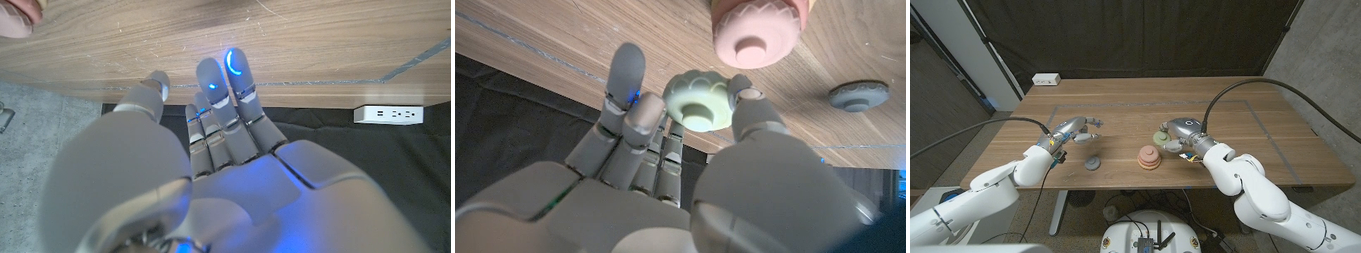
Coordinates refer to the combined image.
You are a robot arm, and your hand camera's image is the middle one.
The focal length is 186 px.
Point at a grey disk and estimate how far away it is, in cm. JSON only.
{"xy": [858, 95], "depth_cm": 26.5}
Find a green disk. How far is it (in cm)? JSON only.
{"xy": [700, 101], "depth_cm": 13.0}
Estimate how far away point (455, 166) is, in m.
0.496
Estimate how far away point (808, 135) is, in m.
0.463
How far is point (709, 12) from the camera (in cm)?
21.9
